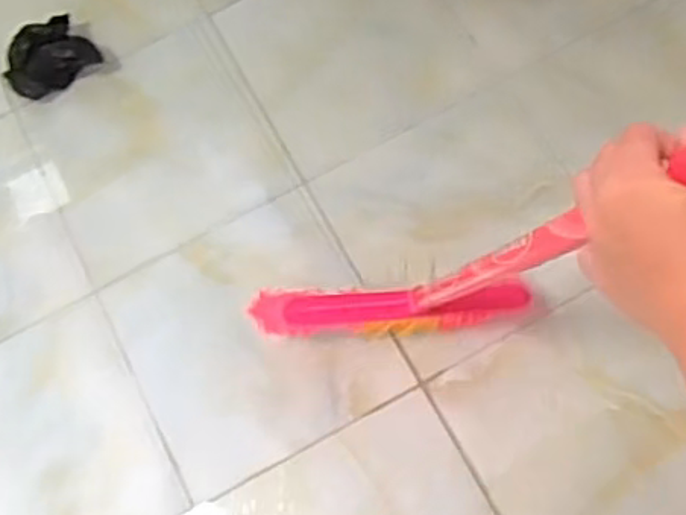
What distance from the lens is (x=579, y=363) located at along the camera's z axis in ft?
3.317

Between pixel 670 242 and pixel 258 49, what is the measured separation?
0.879m

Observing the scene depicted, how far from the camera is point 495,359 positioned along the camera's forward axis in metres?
1.023

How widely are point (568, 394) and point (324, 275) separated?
12.72 inches

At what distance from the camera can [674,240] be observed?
0.347m

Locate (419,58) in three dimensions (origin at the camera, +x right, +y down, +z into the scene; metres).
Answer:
(0.103, -0.268, 1.146)

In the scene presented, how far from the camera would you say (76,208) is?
3.594ft

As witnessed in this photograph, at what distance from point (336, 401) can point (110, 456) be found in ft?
0.882

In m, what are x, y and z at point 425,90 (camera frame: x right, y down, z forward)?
(0.110, -0.223, 1.133)

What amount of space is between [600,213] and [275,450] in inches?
27.49

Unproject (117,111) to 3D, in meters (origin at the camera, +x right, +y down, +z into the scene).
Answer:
(-0.300, -0.194, 1.127)

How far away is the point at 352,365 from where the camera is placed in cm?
102.3

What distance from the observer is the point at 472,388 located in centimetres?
101.1

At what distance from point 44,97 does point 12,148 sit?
0.261ft

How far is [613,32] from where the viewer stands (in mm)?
1131

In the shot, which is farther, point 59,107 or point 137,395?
point 59,107

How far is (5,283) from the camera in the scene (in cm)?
107.6

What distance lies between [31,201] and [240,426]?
40.2 centimetres

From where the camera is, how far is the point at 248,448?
1.003 metres

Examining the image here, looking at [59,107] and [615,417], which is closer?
[615,417]
